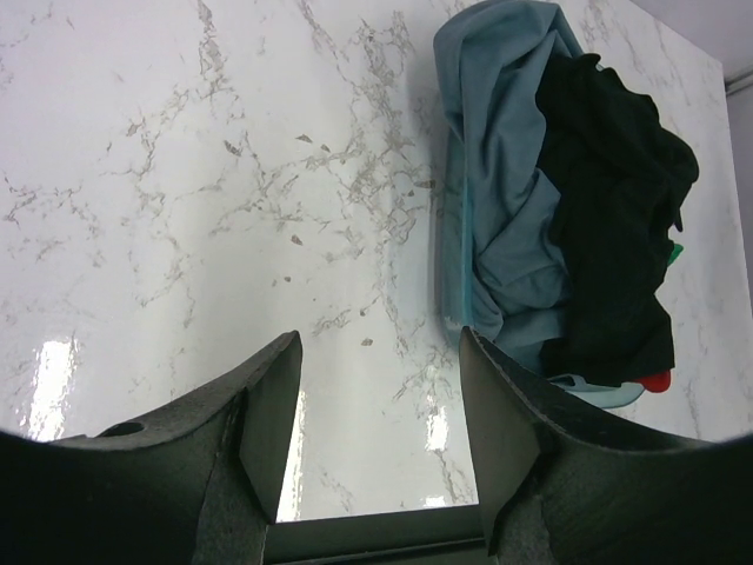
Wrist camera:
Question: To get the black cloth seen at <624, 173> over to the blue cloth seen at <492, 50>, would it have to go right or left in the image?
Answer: Left.

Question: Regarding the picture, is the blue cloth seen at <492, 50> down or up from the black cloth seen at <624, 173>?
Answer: Up.

